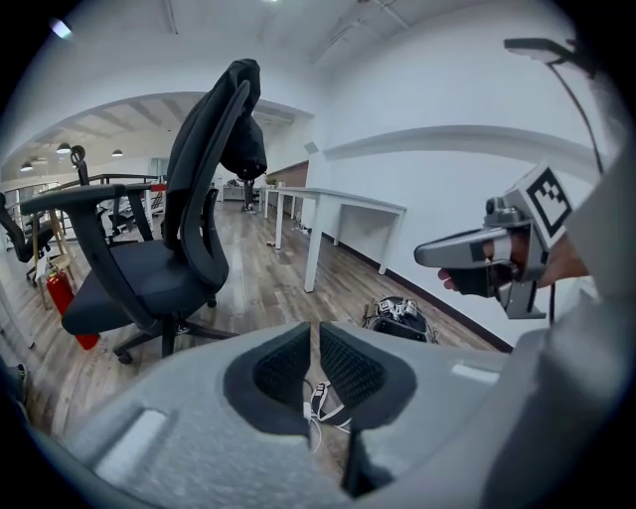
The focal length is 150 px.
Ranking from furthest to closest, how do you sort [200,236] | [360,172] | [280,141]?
1. [280,141]
2. [360,172]
3. [200,236]

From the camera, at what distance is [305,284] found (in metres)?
1.131

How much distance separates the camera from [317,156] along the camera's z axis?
2.412m

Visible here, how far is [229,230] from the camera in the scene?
2.311 meters

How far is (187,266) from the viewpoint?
0.357 m

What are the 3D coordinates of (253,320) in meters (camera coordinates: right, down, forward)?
(-0.365, 0.407, 0.797)

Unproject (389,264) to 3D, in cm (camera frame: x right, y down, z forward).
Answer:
(79.5, 15.2, 155.0)

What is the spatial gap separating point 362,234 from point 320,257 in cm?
61.3

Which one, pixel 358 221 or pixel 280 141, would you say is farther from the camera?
pixel 280 141

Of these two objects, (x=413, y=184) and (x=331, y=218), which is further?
(x=331, y=218)

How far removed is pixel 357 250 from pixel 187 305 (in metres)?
1.856

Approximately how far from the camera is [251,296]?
3.227ft

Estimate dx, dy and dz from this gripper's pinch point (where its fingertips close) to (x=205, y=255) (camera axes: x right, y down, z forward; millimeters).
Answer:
(-326, -39, 263)

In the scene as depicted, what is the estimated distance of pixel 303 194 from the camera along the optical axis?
42.23 inches

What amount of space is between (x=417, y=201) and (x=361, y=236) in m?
0.808

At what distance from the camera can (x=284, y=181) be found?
14.165 ft

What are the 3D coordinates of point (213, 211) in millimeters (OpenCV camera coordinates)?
(-381, -147, 483)

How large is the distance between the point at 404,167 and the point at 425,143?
309mm

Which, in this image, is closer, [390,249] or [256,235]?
[390,249]

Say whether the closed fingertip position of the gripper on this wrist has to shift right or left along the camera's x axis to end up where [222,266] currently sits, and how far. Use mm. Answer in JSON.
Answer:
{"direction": "left", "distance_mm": 360}

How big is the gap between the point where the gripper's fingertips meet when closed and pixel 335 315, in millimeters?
915

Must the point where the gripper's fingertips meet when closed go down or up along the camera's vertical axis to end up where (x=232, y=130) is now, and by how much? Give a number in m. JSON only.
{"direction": "up", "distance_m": 0.513}

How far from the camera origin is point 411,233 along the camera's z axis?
4.263ft

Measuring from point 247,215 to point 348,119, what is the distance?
3119mm

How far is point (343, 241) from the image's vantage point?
219.1 cm

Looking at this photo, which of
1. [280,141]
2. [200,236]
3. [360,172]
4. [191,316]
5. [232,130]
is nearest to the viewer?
[200,236]

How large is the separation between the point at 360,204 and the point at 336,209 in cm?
125.2
